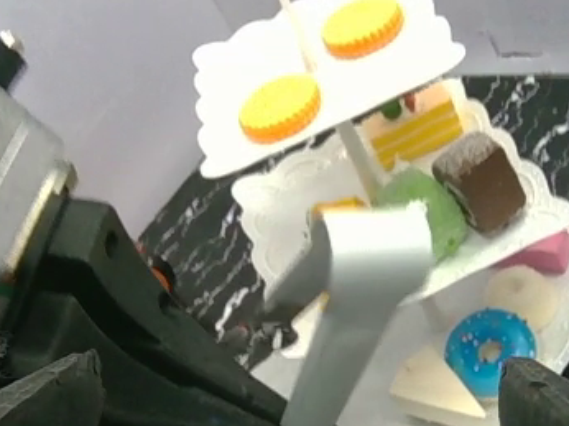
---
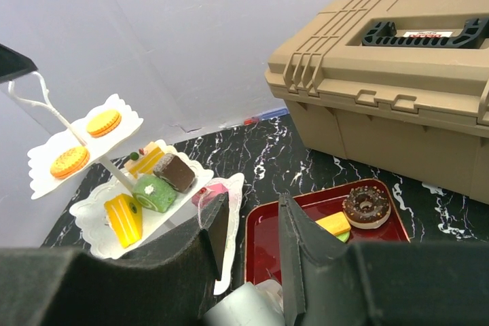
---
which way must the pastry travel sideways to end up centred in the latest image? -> right
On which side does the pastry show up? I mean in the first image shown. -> right
